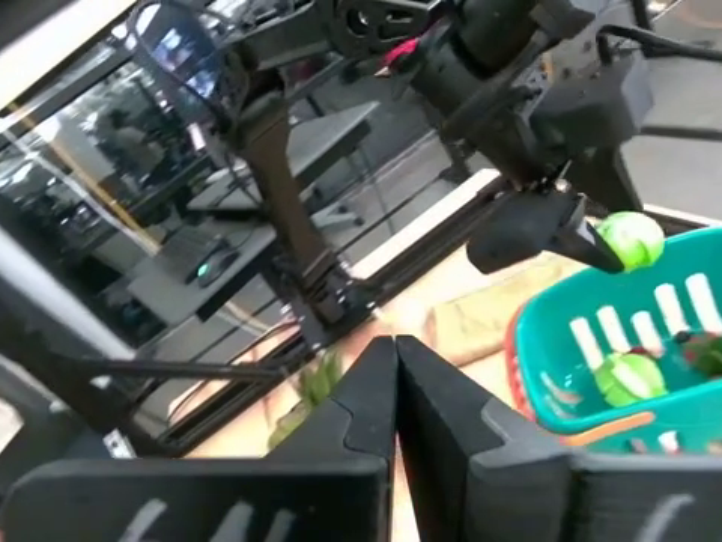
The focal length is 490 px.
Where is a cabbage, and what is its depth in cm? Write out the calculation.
Pixel: (632, 237)
Endpoints: (617, 212), (652, 263)
Span in pixels = sqrt((652 - 617)^2 + (263 - 212)^2) = 62 px
True span: about 4.7 cm
Depth = focal length * true span / span in pixels = 490 * 4.7 / 62 = 37.1 cm
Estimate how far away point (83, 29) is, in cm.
320.0
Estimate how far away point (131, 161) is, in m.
3.635
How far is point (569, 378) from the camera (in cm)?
47.6
